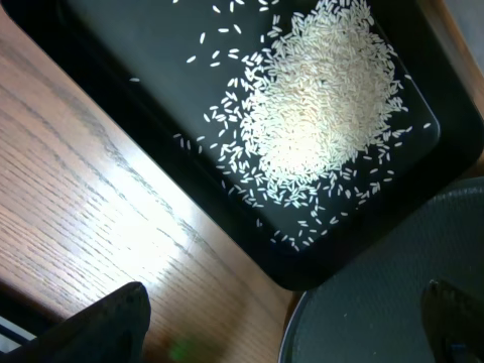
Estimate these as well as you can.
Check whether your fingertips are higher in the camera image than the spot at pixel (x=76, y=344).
yes

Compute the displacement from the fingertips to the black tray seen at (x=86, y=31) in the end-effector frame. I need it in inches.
left: 5.2 / up: 2.6 / forward: 6.4

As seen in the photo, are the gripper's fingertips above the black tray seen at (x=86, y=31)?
no

